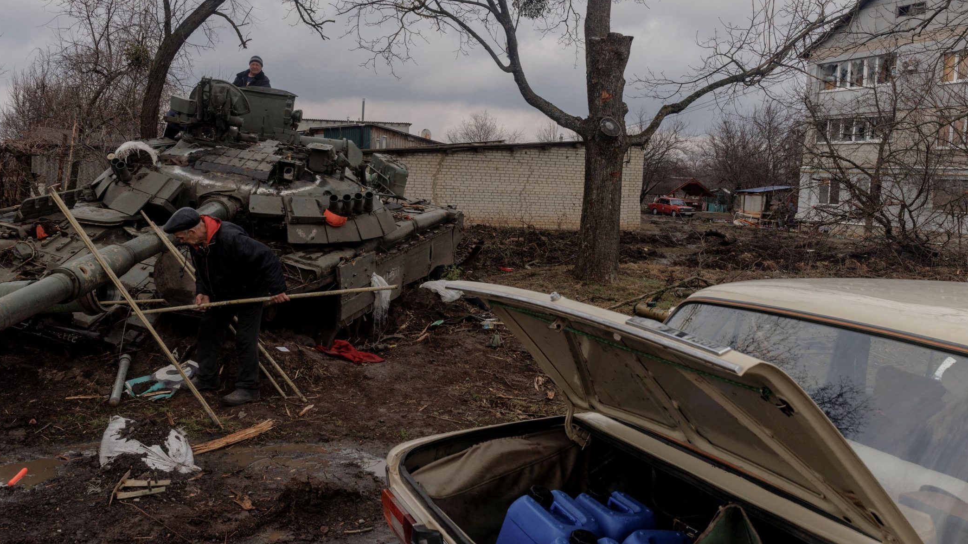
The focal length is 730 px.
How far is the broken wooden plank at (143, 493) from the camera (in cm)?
448.8
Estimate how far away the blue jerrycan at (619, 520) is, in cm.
272.3
